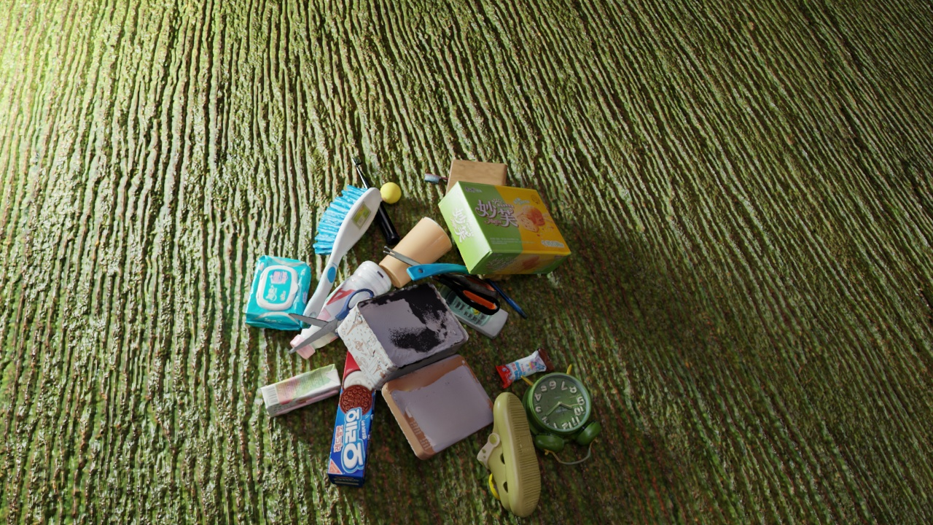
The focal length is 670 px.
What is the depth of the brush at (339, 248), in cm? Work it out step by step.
Edge pixels: (376, 187), (303, 314)
Real span parallel to the image plane ≈ 25.8 cm
Span in the image = √((376 - 303)² + (314 - 187)²) = 146 px
Distance = focal length × real span / span in the image = 670 × 25.8 / 146 = 118.4 cm
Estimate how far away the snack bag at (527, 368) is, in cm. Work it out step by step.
Edge pixels: (500, 377), (548, 358)
Real span parallel to the image plane ≈ 9.0 cm
Span in the image = √((548 - 500)² + (377 - 358)²) = 52 px
Distance = focal length × real span / span in the image = 670 × 9.0 / 52 = 116.0 cm
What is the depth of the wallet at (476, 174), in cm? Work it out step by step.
Edge pixels: (448, 175), (506, 180)
Real span parallel to the image plane ≈ 11.4 cm
Span in the image = √((506 - 448)² + (180 - 175)²) = 58 px
Distance = focal length × real span / span in the image = 670 × 11.4 / 58 = 131.7 cm
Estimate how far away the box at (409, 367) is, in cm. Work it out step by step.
Edge pixels: (377, 295), (459, 440)
Real span parallel to the image plane ≈ 26.8 cm
Span in the image = √((459 - 377)² + (440 - 295)²) = 167 px
Distance = focal length × real span / span in the image = 670 × 26.8 / 167 = 107.5 cm
